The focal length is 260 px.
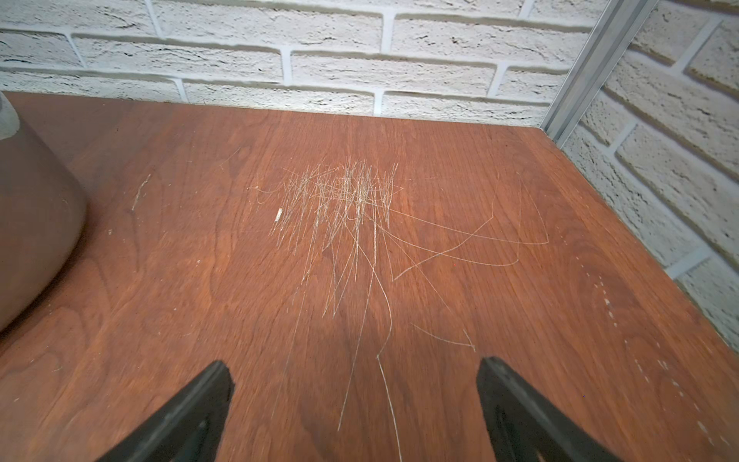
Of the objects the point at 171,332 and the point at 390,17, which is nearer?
the point at 171,332

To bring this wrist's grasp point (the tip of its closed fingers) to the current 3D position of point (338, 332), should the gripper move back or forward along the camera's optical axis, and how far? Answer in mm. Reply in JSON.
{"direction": "forward", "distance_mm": 72}

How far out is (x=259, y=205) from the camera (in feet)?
0.785

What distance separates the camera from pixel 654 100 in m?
0.283

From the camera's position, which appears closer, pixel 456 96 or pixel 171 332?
pixel 171 332

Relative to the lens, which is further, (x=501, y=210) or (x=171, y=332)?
(x=501, y=210)

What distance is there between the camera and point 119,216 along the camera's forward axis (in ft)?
0.742

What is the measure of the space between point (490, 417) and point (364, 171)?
0.750 feet

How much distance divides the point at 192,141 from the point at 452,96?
36.1cm

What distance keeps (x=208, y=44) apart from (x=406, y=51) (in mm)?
272

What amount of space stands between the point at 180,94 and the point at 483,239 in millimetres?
460

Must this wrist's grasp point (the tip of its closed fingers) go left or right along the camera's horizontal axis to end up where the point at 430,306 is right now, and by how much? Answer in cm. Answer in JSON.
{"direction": "right", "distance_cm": 5.0}

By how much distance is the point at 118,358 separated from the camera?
154 millimetres

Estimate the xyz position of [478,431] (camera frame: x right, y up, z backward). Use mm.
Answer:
(63, -101, -137)

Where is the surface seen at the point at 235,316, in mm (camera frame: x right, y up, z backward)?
(-82, -55, -172)

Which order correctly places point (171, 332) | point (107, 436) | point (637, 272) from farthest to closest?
point (637, 272) > point (171, 332) > point (107, 436)

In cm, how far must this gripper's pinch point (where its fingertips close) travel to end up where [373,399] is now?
6.3

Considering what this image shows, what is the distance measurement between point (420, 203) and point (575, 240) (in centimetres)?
13.9

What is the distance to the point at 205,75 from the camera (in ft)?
1.241

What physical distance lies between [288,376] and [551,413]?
0.127 meters

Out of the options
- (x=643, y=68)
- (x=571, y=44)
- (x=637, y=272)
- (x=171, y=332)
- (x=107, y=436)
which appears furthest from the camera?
(x=571, y=44)

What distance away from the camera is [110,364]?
0.498 ft

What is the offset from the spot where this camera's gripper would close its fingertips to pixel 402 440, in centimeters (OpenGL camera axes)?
(2.2, -5.1, -3.8)

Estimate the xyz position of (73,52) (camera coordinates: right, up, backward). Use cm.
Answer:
(-38.6, 22.2, -34.8)

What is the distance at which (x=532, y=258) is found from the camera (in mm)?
216

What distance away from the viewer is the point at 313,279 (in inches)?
7.53

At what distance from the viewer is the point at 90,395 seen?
14.2 cm
